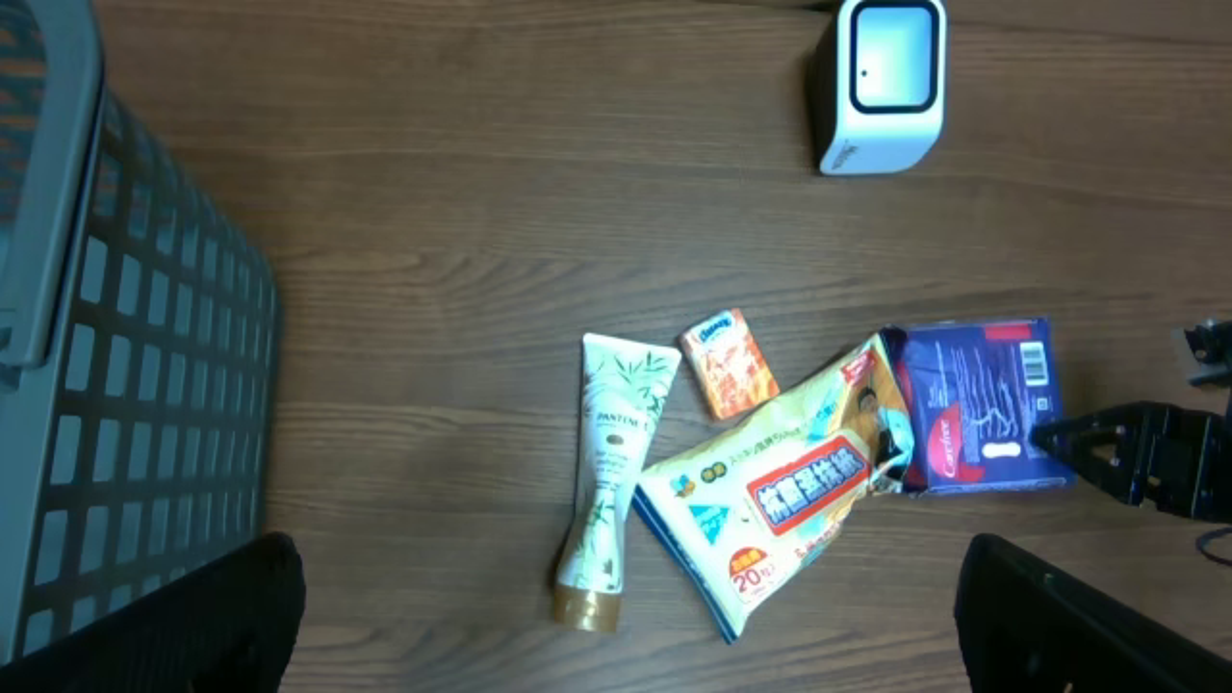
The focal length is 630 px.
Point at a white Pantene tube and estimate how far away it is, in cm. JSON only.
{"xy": [626, 366], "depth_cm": 48.1}
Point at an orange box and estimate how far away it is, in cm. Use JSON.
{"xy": [720, 347], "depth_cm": 48.3}
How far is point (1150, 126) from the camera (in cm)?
58.4
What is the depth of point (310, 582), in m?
0.454
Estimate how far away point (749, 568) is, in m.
0.443
